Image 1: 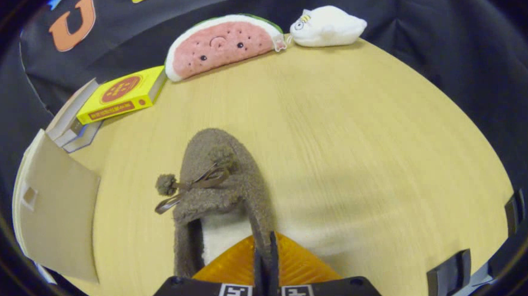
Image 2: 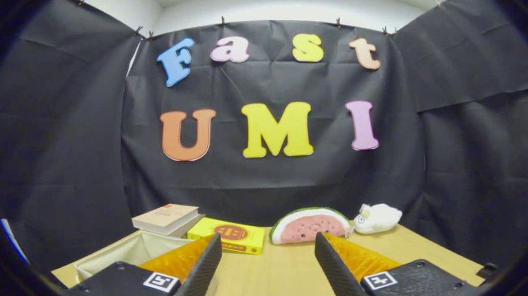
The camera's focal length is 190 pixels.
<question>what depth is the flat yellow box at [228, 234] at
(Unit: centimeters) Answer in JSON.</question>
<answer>{"answer_cm": 63.3}</answer>
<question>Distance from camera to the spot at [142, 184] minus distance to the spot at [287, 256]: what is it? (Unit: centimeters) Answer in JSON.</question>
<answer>{"answer_cm": 44.1}</answer>
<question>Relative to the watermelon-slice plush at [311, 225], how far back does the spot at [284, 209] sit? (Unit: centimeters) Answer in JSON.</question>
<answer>{"answer_cm": 32.6}</answer>
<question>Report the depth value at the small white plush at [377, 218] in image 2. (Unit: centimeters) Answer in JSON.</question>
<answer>{"answer_cm": 60.1}</answer>
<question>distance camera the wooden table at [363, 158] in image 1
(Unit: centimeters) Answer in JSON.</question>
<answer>{"answer_cm": 20.5}</answer>
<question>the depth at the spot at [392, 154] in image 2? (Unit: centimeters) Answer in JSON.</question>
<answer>{"answer_cm": 92.5}</answer>
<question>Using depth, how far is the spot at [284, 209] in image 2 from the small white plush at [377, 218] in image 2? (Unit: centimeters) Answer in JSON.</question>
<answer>{"answer_cm": 48.0}</answer>
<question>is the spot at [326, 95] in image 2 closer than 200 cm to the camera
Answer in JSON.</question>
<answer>{"answer": true}</answer>
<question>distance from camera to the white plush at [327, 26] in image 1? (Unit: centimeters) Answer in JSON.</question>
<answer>{"answer_cm": 34.9}</answer>
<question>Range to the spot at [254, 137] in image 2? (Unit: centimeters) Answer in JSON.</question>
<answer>{"answer_cm": 100.5}</answer>
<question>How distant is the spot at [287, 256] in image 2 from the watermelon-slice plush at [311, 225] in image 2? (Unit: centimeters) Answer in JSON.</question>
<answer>{"answer_cm": 15.3}</answer>
